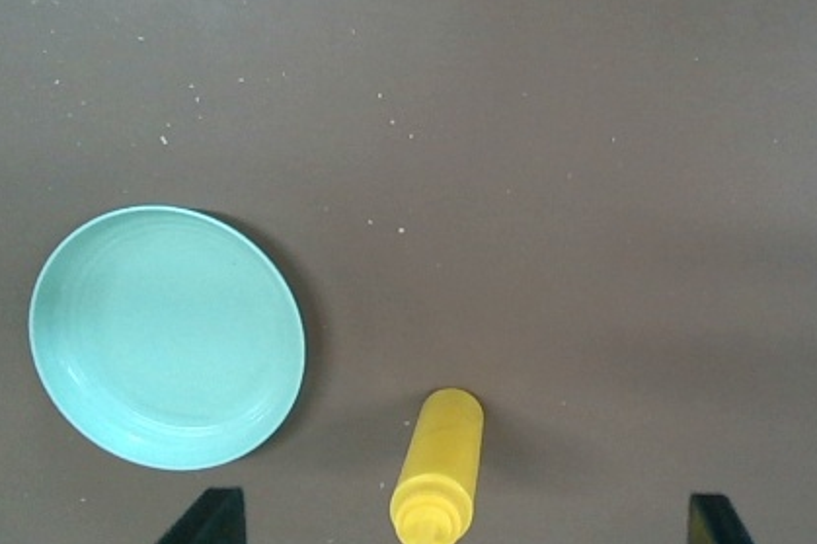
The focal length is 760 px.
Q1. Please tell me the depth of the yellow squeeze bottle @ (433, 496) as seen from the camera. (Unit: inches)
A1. 16.7 in

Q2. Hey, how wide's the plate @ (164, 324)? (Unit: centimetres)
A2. 19.7 cm

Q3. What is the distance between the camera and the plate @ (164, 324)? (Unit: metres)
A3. 0.552 m

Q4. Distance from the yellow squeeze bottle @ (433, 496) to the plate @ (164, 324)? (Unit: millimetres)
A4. 262 mm

